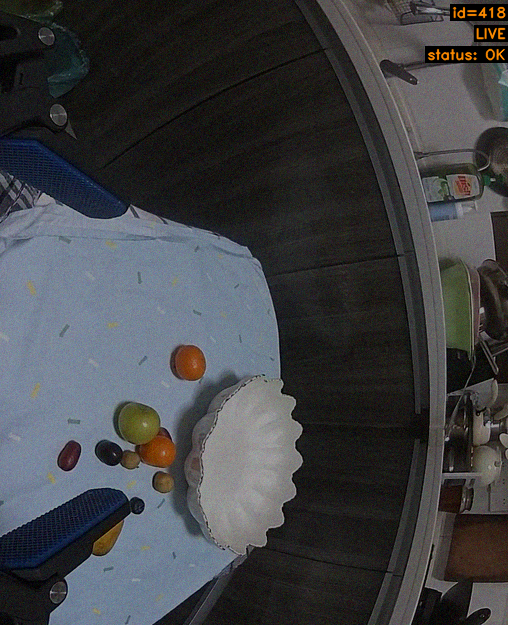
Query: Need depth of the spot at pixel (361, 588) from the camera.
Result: ~16.5 in.
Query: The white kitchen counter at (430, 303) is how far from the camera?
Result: ~22.1 in.
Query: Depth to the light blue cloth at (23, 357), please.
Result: ~9.9 in.
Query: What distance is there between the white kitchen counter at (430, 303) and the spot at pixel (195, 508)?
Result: ~20.9 in.
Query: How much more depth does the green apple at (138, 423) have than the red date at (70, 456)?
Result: ~2.1 in.
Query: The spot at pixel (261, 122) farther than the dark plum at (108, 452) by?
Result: ~9.5 in.
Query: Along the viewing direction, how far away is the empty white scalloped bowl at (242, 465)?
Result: ~20.5 in.
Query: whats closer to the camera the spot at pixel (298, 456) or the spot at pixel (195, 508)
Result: The spot at pixel (195, 508).
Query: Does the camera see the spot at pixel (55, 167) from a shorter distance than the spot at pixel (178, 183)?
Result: Yep.
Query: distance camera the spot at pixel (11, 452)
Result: ~8.8 in.
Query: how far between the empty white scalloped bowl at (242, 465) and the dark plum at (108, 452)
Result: ~11.2 in.
